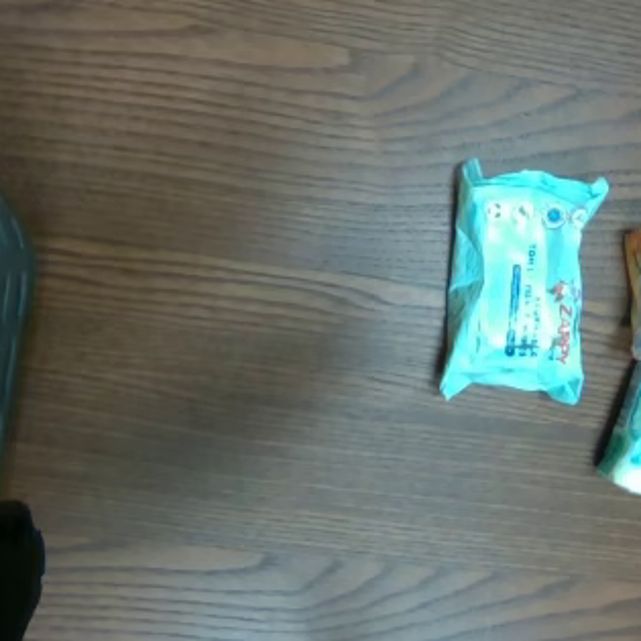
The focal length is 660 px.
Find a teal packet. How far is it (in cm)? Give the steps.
Location: (526, 212)
Edges: (508, 385), (535, 171)
Size in the image = √((535 − 508)² + (385 − 171)²) = 216 px
Physical size ≈ 11.6 cm
Depth = focal length × physical size / size in the image = 660 × 11.6 / 216 = 35.4 cm
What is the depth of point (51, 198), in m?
0.350
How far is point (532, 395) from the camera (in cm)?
38.4
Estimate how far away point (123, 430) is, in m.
0.362
